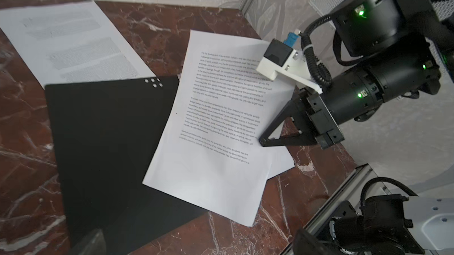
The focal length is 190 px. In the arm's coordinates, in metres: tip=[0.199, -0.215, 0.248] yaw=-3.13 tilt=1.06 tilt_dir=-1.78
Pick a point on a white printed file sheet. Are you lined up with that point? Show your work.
White printed file sheet: pixel (216, 139)
Spot straight below the gripper: (137, 252)
Error right in the image: about 0.103 m
Error up in the image: about 0.164 m
Image right, in the arm's axes = (cos(yaw), sin(yaw)) = (cos(-3.13), sin(-3.13)) = (-1.000, -0.012)
Image up, in the arm's axes = (-sin(yaw), cos(yaw)) = (0.012, -1.000)
Move = error right * image right + error up * image up = 0.103 * (-1.000, -0.012) + 0.164 * (0.012, -1.000) = (-0.101, -0.165) m
Target = tip + move = (0.199, -0.215) + (-0.101, -0.165) = (0.098, -0.380) m
Length of the move = sqrt((-0.101)^2 + (-0.165)^2) = 0.193 m
Lined up (within 0.02 m)? 0.193 >= 0.02, so no
